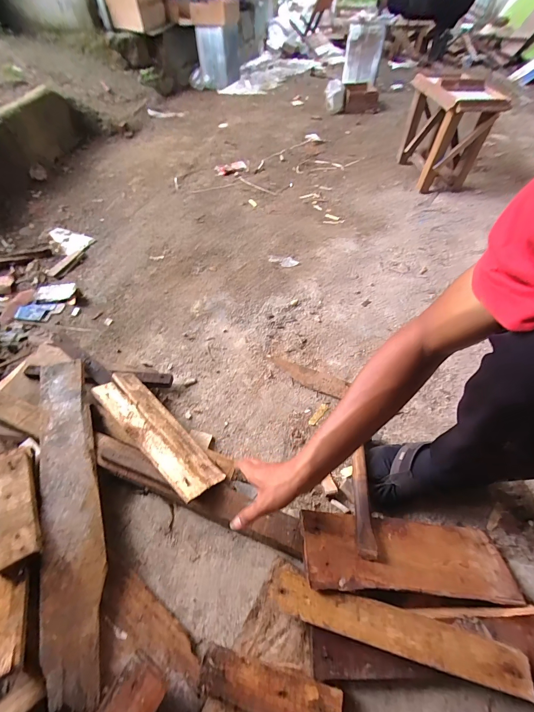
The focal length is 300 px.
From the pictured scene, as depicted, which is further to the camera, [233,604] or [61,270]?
[61,270]

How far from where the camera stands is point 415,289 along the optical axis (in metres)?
0.919

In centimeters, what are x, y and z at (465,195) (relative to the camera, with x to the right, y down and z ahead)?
(84.6, -68.3, 127.1)

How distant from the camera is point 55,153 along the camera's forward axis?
1.427m

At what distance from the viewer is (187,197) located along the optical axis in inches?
50.31

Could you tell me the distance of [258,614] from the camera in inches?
16.46

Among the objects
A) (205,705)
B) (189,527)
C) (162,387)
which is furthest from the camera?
(162,387)

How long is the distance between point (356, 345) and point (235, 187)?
982 millimetres

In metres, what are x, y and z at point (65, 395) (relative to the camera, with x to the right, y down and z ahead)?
(-0.407, 0.079, 0.602)

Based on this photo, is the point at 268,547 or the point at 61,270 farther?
the point at 61,270

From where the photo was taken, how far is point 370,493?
53.3 cm

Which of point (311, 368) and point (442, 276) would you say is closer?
point (311, 368)

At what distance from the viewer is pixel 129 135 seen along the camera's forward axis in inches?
63.64

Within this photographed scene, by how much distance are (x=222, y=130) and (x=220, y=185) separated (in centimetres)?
69.9

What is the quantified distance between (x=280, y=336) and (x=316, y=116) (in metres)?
1.794

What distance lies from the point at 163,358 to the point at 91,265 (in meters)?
0.501

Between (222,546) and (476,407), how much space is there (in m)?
0.429

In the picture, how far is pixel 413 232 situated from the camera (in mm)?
1103

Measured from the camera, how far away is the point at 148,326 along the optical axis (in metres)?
0.833

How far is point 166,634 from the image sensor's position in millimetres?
412

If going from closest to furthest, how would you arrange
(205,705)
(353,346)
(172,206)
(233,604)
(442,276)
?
(205,705)
(233,604)
(353,346)
(442,276)
(172,206)

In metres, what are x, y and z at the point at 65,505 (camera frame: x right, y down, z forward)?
(-0.321, 0.238, 0.475)

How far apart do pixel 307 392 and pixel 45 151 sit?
1.680m
